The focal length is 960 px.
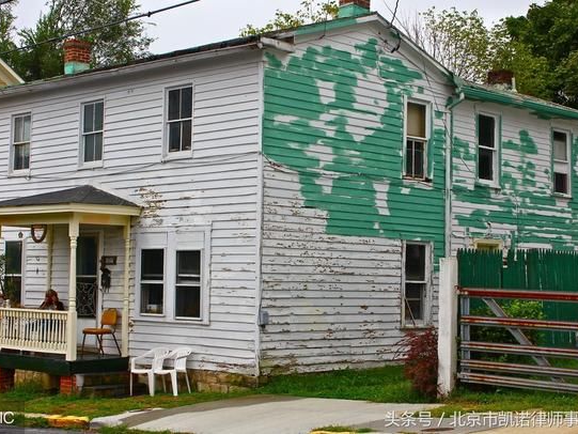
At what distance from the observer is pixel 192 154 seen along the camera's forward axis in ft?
60.0

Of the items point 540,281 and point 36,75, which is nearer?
point 540,281

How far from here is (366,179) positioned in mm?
19123

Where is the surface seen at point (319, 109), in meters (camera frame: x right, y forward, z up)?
(0.59, 18.29, 2.05)

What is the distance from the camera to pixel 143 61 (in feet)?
62.0

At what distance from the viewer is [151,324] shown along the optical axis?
18759mm

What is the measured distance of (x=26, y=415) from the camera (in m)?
15.2

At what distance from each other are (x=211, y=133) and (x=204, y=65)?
130 cm

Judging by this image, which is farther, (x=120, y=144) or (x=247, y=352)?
(x=120, y=144)

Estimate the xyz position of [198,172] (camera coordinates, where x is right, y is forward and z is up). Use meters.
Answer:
(-1.72, 18.17, 0.84)

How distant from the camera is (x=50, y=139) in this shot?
21581mm

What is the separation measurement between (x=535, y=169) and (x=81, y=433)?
14.0 m

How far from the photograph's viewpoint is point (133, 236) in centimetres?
1941

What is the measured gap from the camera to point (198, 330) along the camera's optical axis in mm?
17830

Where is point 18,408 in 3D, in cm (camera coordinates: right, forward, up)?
(-472, 1671, -335)

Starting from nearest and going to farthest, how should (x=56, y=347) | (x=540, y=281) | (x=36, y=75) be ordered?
(x=540, y=281) → (x=56, y=347) → (x=36, y=75)

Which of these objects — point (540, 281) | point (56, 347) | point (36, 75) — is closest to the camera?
point (540, 281)

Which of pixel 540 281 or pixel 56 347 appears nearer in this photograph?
pixel 540 281

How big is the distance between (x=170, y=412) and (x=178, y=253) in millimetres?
4136

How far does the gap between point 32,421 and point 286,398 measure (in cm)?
405

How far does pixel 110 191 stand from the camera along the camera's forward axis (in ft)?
65.5

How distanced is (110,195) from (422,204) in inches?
258

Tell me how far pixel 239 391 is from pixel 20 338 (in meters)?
5.43
